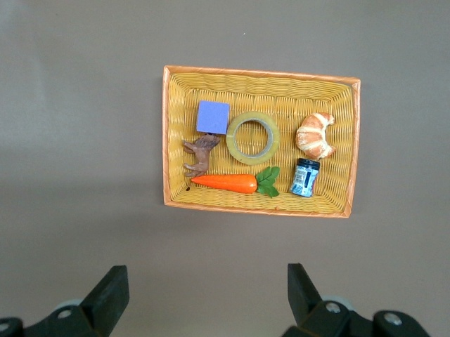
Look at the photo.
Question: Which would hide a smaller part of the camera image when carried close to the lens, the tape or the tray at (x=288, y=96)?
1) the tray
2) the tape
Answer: 2

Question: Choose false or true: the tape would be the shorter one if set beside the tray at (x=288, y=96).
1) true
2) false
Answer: 1

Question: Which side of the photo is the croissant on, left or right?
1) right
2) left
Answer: 1

